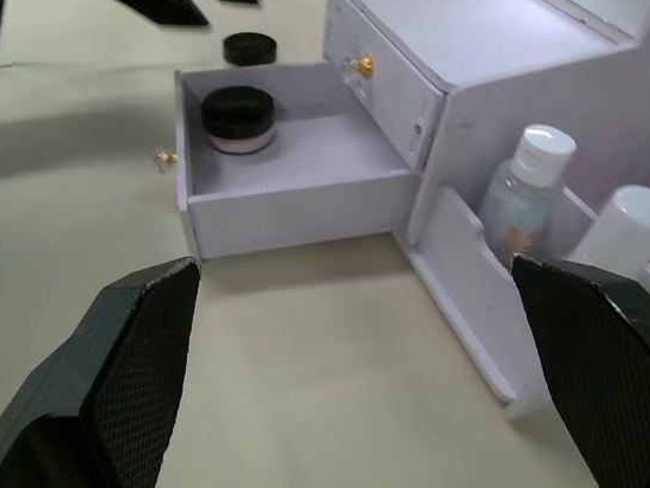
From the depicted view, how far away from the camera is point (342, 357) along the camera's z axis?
250mm

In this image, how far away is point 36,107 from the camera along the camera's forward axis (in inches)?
14.79

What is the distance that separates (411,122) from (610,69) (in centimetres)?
10.7

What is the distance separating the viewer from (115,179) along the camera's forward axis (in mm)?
326

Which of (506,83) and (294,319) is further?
(294,319)

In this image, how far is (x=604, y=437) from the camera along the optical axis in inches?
2.89

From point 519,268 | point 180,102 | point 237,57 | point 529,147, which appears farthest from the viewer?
point 237,57

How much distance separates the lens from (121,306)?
6.9cm

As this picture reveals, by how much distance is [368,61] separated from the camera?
279mm

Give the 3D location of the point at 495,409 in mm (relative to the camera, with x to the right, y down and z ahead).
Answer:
(86, 83, 238)

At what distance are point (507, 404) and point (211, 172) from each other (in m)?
0.23

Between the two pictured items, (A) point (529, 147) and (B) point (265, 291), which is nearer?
(A) point (529, 147)

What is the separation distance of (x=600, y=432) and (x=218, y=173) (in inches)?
11.14

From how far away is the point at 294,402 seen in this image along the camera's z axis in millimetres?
230

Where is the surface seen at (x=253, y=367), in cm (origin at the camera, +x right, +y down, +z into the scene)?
(-3.6, 6.3, 24.0)

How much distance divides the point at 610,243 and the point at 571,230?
0.141 ft

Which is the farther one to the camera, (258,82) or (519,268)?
(258,82)

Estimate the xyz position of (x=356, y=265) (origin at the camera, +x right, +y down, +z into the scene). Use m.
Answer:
(0.020, 0.013, 0.292)

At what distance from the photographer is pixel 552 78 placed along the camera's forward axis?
0.757 feet

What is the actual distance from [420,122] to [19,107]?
0.34 meters

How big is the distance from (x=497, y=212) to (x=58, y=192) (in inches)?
11.07

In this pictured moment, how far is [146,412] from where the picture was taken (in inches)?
2.79

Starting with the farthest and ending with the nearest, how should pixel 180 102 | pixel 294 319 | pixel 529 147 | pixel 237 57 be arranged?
pixel 237 57
pixel 180 102
pixel 294 319
pixel 529 147
